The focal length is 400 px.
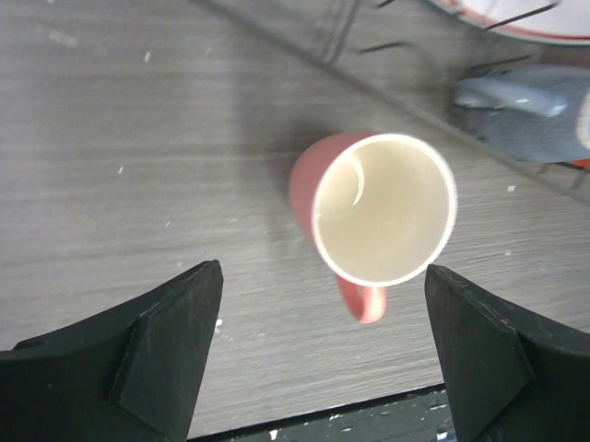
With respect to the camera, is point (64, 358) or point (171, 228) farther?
point (171, 228)

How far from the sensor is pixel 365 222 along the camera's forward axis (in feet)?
0.921

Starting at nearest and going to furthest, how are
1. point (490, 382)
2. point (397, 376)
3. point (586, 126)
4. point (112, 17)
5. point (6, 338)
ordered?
point (490, 382) < point (586, 126) < point (112, 17) < point (6, 338) < point (397, 376)

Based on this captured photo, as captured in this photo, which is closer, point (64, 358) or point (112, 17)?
point (64, 358)

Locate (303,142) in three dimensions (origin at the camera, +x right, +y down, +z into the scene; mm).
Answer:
(7, -57, 289)

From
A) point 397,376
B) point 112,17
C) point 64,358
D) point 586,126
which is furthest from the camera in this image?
point 397,376

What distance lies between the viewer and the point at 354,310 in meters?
0.246

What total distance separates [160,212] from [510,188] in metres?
0.292

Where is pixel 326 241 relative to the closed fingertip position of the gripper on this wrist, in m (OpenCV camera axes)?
(0.010, -0.006, 0.091)

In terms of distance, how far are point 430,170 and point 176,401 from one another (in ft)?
0.549

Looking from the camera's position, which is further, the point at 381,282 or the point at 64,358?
the point at 381,282

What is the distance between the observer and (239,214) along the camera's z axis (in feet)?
0.956

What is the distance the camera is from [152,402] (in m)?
0.096

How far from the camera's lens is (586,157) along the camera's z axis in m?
0.224

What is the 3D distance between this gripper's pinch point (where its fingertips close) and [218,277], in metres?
0.038

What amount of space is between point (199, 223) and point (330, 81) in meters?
0.137

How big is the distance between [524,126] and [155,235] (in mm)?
252

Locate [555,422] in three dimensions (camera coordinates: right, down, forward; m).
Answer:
(0.043, 0.033, 0.061)

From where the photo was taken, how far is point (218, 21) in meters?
0.258

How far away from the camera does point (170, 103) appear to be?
26.4cm

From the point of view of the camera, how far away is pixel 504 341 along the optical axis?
0.079m

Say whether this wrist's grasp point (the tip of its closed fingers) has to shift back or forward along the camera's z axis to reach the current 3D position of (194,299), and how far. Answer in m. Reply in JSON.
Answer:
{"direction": "back", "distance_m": 0.025}

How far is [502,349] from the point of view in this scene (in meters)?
0.080

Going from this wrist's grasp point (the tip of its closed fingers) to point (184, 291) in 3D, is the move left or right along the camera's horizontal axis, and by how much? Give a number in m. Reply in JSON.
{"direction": "left", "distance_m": 0.041}

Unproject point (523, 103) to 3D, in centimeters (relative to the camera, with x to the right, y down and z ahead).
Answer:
(13.5, -7.0, 22.4)

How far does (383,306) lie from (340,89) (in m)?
0.156

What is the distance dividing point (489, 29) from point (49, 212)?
12.67 inches
